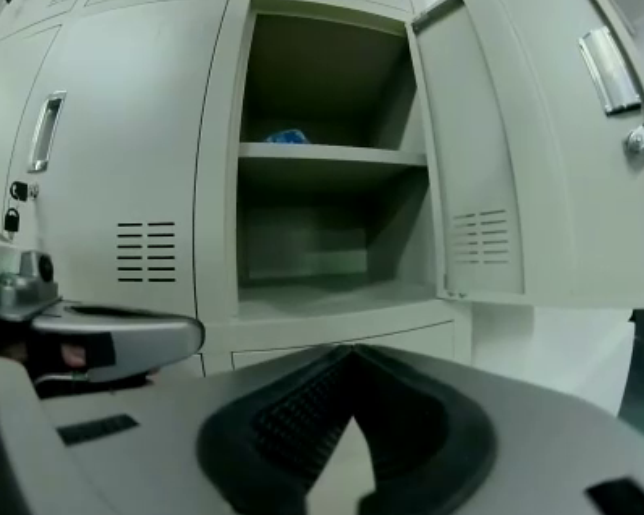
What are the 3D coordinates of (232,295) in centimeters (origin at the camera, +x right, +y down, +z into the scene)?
(-9.3, 4.0, 25.0)

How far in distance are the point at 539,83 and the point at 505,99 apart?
40 millimetres

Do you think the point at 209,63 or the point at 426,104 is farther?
the point at 426,104

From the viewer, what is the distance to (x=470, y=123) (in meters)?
0.228

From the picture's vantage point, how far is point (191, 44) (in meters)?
0.214

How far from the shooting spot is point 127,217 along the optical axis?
216 millimetres

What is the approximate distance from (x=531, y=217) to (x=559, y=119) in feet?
0.338

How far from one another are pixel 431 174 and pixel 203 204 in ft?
0.864

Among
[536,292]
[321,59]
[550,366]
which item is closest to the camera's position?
[536,292]

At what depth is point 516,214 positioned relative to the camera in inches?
7.80

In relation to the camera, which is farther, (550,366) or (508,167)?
(550,366)

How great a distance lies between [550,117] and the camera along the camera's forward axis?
0.150 metres

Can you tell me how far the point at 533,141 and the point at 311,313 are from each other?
0.960 ft

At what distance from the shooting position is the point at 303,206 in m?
0.654

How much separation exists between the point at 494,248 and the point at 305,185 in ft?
1.196

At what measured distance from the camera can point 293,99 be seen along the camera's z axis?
52.2 cm

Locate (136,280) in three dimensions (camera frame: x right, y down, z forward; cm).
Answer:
(-18.6, 2.7, 22.0)

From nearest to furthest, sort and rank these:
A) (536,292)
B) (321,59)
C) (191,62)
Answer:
(536,292) → (191,62) → (321,59)

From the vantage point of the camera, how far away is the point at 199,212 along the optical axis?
229 millimetres

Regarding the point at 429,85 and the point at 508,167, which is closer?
the point at 508,167

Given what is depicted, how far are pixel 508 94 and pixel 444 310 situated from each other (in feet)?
0.851

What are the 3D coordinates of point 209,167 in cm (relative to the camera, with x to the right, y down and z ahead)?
(-11.6, -8.8, 22.8)

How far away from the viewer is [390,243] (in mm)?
519
